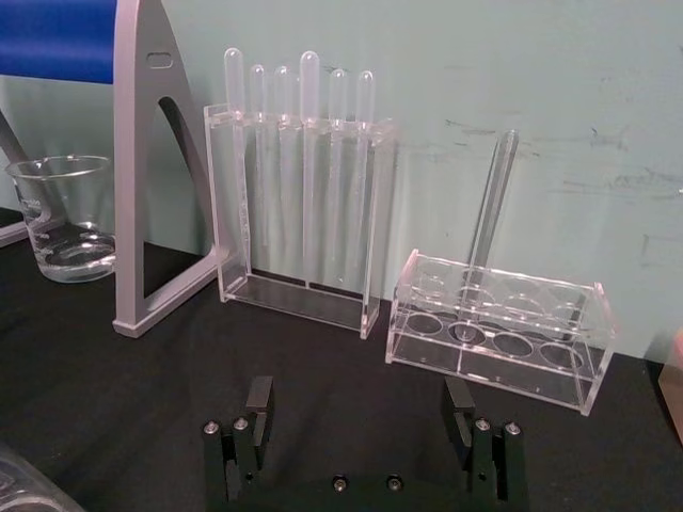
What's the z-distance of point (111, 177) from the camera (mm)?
434 mm
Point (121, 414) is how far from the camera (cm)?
28.8 cm
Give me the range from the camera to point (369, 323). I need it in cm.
38.6 cm
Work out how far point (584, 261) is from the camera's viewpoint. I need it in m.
0.351 m
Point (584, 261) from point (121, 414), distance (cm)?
37.8 cm
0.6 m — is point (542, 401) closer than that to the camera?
Yes
